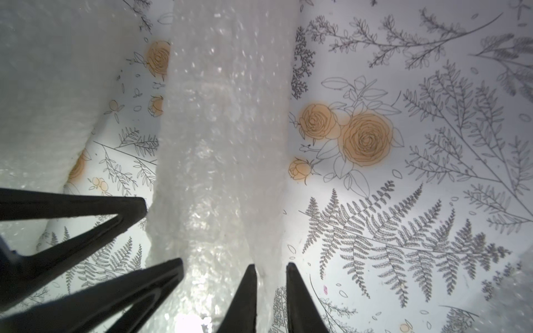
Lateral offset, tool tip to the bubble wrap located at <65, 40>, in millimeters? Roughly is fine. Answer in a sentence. To line the gripper up with the bubble wrap located at <65, 40>, it needs to move 134 mm to the left.
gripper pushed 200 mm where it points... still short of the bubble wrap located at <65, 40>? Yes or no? No
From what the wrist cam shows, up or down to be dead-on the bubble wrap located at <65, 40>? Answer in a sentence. Judging by the wrist camera, the tool tip reaches alignment with the bubble wrap located at <65, 40> by moving up.
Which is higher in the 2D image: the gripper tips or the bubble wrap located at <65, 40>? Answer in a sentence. The bubble wrap located at <65, 40> is higher in the 2D image.
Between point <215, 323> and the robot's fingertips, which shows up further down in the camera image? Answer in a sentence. In the camera image, point <215, 323> appears further down.
